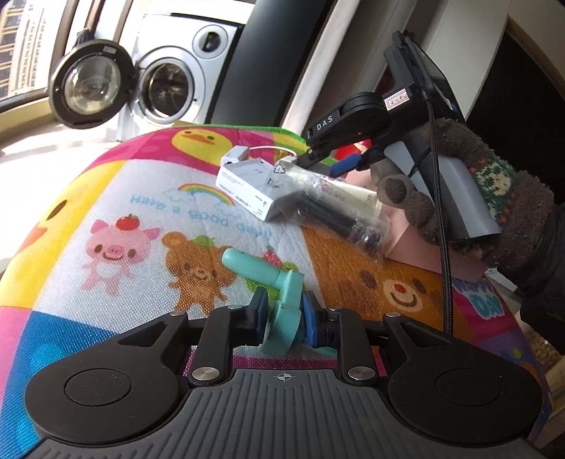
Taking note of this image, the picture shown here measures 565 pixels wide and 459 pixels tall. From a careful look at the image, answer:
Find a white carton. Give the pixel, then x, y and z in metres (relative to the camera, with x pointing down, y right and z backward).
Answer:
(247, 187), at (-0.042, -0.033, -0.243)

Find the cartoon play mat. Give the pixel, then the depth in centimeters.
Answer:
(141,219), 17.9 centimeters

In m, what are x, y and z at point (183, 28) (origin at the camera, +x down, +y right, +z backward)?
(-1.018, -0.496, -0.951)

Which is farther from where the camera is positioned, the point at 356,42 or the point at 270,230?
the point at 356,42

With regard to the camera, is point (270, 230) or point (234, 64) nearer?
point (270, 230)

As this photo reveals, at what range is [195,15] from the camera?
93.0 centimetres

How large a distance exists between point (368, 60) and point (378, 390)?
5.037 feet

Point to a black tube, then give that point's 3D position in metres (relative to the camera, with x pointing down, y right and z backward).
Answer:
(339,219), at (-0.013, 0.053, -0.249)

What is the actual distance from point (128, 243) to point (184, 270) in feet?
0.147

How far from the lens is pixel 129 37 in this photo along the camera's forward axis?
0.997m

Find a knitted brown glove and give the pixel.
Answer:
[521, 215]

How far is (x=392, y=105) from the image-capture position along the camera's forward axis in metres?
0.196

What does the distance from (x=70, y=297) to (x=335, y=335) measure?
14.2 centimetres

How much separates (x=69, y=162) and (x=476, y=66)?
2518 mm

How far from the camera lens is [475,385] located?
0.150 ft

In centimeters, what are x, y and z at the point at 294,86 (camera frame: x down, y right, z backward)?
(-67.9, 5.1, -109.4)

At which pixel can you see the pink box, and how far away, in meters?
[417,247], 0.276 meters

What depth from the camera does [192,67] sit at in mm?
1067

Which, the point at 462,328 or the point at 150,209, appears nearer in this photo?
the point at 150,209

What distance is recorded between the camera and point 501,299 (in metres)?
0.328

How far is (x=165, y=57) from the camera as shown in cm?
104.3

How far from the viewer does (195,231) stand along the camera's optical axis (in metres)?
0.193
